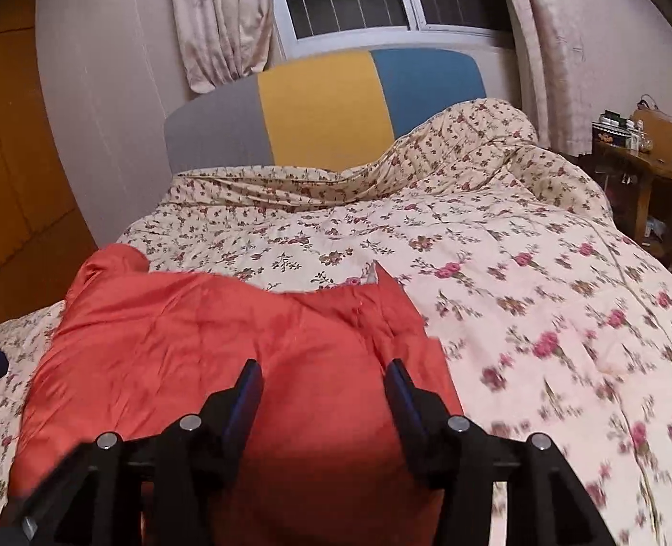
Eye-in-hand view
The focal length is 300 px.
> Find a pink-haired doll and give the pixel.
No pink-haired doll in view
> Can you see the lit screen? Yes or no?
No
> Find the depth of the spot at (523,345). (Unit: metres) A rough figure will do. Digits only.
0.19
> Please tell me the depth of the spot at (154,299) as seen from the camera. (Unit: metres) A rough figure will do. Digits only.
0.17
> How far away from the viewer does the quilt located at (538,287) sit? (Unit: metres) A rough figure will do. Digits only.
0.24
